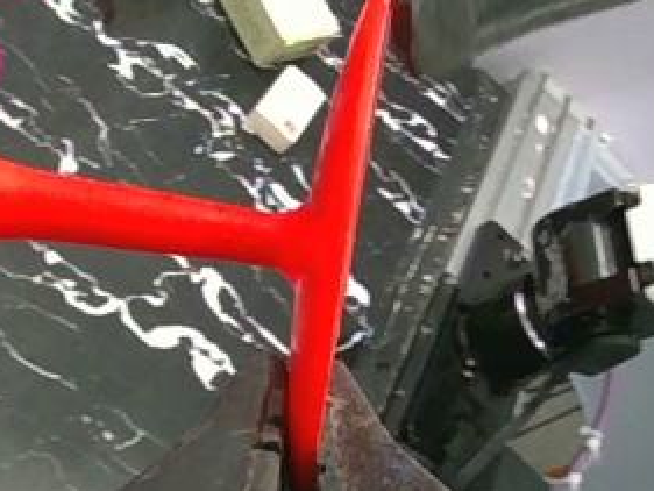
Relative to the camera, pixel x=517, y=77 is deeper than pixel x=31, y=250 by 34cm.
From where the picture was taken, pixel x=133, y=145 is about 56cm away.
In the real scene, pixel x=192, y=392 and pixel x=517, y=77 are separated by 45cm, point to point.
Relative to the camera, pixel x=57, y=264 sits at a depth of 50cm.
Pixel x=192, y=392 has a depth from the camera of 52cm.
In this image, the depth of pixel x=166, y=310 is roughly 53cm.
In camera coordinates, pixel x=115, y=452 has a depth of 48cm.
The Euclidean distance from pixel x=166, y=310 to pixel x=115, y=452 measures 8cm.
